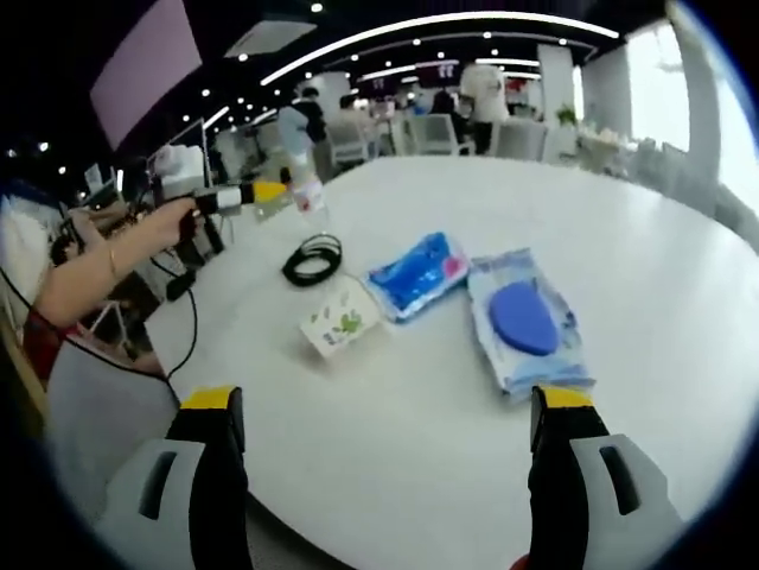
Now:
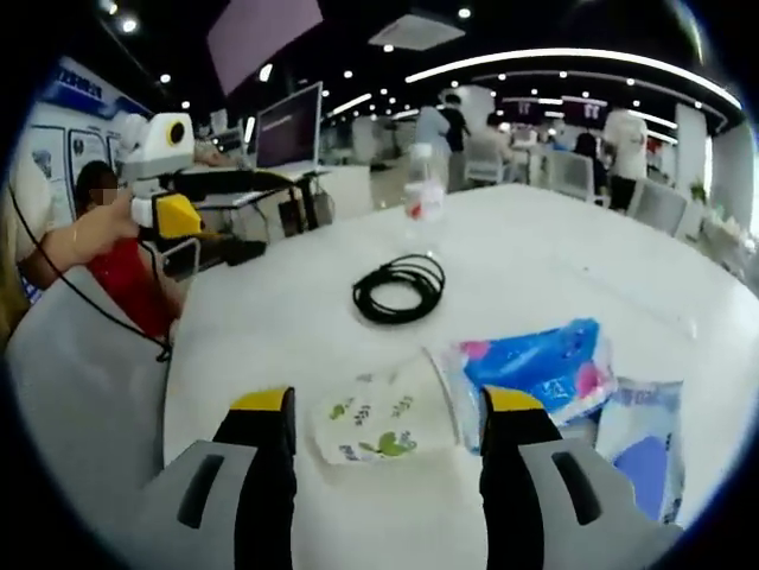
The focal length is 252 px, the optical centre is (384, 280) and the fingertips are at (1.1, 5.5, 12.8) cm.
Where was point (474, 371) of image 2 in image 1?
[378, 279]
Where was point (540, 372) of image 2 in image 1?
[416, 271]
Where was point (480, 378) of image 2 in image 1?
[382, 282]
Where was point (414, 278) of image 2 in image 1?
[320, 251]
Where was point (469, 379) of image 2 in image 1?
[377, 284]
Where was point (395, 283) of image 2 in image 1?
[309, 259]
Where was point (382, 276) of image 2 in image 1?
[298, 257]
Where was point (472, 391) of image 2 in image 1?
[381, 289]
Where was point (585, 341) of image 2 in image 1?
[439, 245]
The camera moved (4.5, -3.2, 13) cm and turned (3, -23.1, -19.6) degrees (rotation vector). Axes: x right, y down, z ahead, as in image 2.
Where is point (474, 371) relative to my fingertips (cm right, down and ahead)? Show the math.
Match in image 1: (378, 279)
Lens distortion: too large to triangulate
Depth ≈ 15.8 cm
Right of the camera ≈ 6.2 cm
Down from the camera ≈ 6.2 cm
From the fingertips = (right, down, depth) - fingertips = (6.2, 6.2, 15.8) - (1.1, 5.5, 12.8) = (5.1, 0.7, 3.0) cm
Is that point where the fingertips would close? no
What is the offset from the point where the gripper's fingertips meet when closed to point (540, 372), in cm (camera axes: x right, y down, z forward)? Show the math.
Match in image 1: (416, 271)
Lens distortion: too large to triangulate
Depth ≈ 15.8 cm
Right of the camera ≈ 12.0 cm
Down from the camera ≈ 7.1 cm
From the fingertips = (right, down, depth) - fingertips = (12.0, 7.1, 15.8) - (1.1, 5.5, 12.8) = (10.9, 1.6, 3.0) cm
Is that point where the fingertips would close? no
